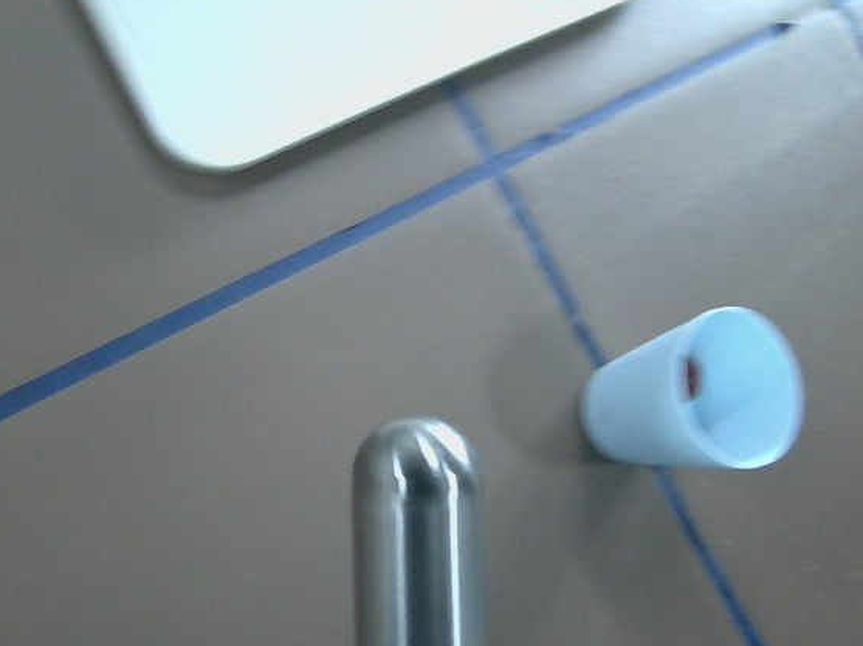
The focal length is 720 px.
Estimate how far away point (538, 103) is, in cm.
45.2
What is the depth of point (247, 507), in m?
0.329
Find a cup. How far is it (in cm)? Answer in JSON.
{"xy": [710, 394], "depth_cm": 39.4}
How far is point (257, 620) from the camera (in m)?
0.318
